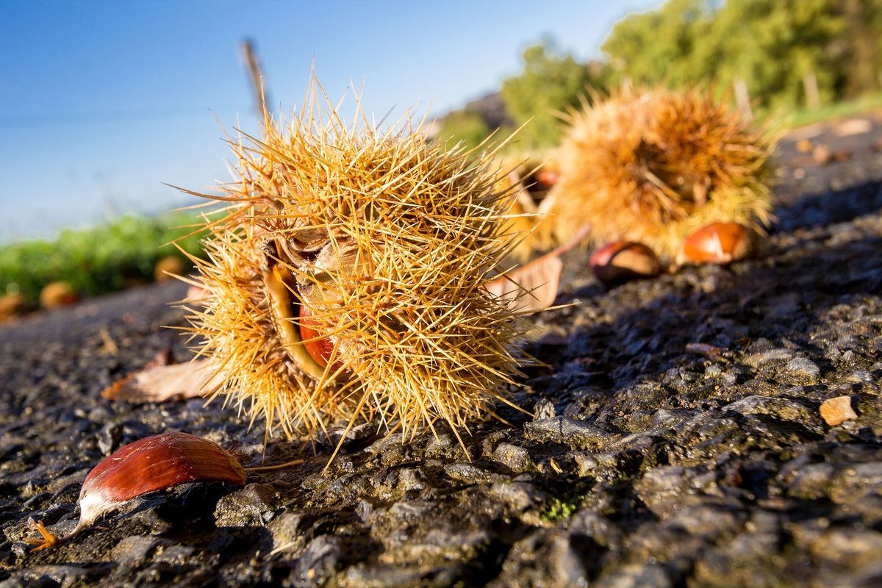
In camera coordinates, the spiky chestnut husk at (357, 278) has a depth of 13.0 centimeters.
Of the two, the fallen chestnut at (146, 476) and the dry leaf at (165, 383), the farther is the dry leaf.
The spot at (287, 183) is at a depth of 13.7 centimeters.
